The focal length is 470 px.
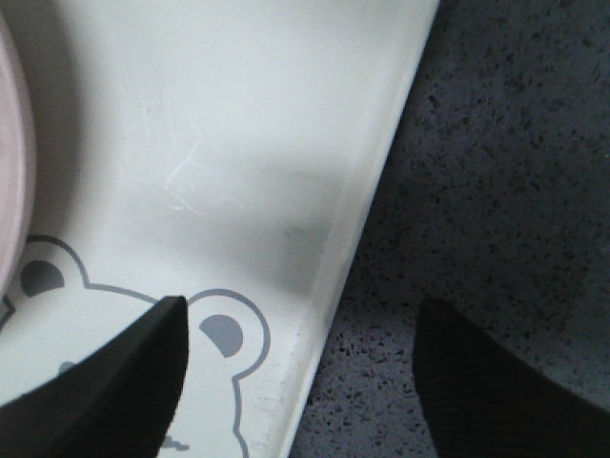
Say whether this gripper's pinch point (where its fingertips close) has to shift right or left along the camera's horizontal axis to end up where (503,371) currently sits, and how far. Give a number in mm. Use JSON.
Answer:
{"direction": "right", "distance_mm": 35}

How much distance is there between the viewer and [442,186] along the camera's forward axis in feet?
0.529

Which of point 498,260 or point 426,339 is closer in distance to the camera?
point 426,339

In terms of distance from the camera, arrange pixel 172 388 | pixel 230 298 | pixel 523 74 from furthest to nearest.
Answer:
pixel 230 298, pixel 523 74, pixel 172 388

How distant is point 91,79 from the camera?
0.164 m

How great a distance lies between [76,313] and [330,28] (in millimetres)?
139

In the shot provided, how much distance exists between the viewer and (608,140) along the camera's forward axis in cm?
15.4

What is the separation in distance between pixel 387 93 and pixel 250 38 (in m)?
0.049

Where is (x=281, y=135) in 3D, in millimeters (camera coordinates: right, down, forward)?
(-8, -27, 160)

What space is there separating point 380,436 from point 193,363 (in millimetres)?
77

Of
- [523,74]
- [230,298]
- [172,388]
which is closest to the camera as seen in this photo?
[172,388]

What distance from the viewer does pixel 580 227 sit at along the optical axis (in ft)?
0.523

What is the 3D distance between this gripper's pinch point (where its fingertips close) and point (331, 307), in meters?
0.045

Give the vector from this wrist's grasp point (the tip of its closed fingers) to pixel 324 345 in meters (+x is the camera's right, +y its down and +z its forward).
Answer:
(0.007, 0.018, 0.055)

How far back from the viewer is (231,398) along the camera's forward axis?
18.1 centimetres

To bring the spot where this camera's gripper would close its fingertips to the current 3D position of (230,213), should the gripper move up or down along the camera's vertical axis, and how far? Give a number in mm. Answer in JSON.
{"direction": "up", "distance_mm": 31}

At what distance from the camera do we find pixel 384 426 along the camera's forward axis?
0.182 metres

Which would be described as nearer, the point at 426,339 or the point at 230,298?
the point at 426,339

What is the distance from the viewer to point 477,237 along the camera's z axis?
163 mm

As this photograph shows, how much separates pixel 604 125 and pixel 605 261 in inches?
1.79

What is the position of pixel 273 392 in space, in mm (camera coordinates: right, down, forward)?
(-12, 66, 178)

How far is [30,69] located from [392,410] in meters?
0.181

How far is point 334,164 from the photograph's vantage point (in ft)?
0.516

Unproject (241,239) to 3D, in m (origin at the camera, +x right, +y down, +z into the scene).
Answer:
(-0.023, 0.008, 0.169)

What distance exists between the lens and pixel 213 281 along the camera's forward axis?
0.173m

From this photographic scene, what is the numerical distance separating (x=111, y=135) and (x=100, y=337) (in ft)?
0.251

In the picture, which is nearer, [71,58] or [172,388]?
[172,388]
